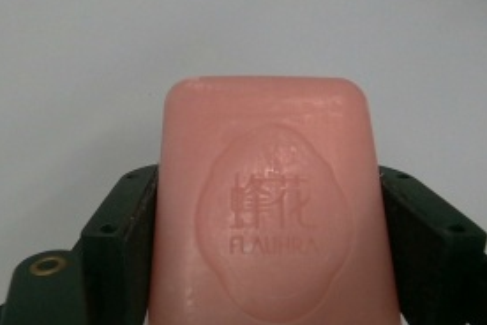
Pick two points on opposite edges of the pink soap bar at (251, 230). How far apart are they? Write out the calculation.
Real span ≈ 4.9 cm
Endpoints: (156, 230), (385, 230)
Apparent span = 385 - 156 = 229 px
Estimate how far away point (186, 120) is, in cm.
8.7
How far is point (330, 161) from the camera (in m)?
0.08
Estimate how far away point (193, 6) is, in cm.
19.8
